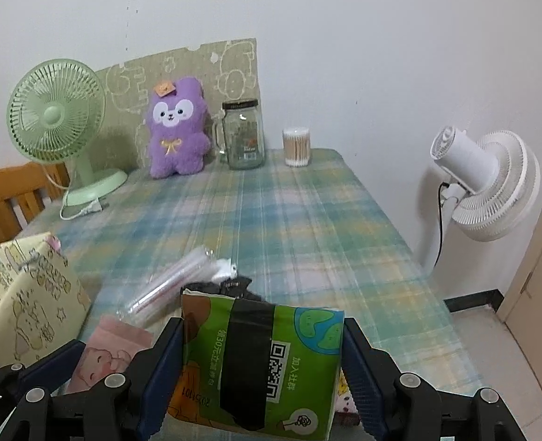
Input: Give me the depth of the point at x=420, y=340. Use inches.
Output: The camera is 8.2 in from the point at x=420, y=340.
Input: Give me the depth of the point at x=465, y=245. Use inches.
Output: The camera is 34.7 in from the point at x=465, y=245.
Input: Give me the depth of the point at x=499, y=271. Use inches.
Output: The camera is 37.9 in from the point at x=499, y=271.
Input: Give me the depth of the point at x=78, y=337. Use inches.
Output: The camera is 9.0 in from the point at x=78, y=337.
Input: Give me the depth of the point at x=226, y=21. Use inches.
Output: The camera is 21.1 in from the point at x=226, y=21.
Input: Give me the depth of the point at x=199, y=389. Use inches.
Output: The camera is 3.8 in from the point at x=199, y=389.
